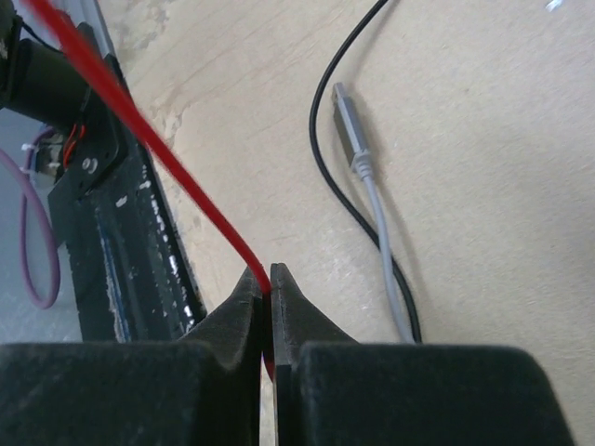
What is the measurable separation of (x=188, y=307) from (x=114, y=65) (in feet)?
0.858

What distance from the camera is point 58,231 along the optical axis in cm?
35.8

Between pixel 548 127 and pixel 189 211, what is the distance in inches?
8.18

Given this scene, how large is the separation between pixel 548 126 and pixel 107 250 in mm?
295

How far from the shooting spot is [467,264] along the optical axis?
0.173 metres

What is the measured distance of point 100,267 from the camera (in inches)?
12.21

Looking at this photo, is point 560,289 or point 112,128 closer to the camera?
point 560,289

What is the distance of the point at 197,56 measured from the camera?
308 mm

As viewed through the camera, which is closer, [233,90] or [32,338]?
[233,90]

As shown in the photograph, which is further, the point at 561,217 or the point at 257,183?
the point at 257,183

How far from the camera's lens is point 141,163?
314 millimetres

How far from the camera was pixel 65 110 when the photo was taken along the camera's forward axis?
348 mm

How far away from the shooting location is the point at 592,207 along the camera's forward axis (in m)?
0.154

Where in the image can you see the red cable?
[149,139]

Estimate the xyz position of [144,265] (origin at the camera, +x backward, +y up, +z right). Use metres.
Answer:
(-0.285, -0.031, -0.111)

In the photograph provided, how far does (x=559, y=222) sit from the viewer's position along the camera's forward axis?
0.520 feet

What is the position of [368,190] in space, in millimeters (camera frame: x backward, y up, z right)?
(-200, 16, 34)

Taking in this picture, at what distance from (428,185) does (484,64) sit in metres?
0.059
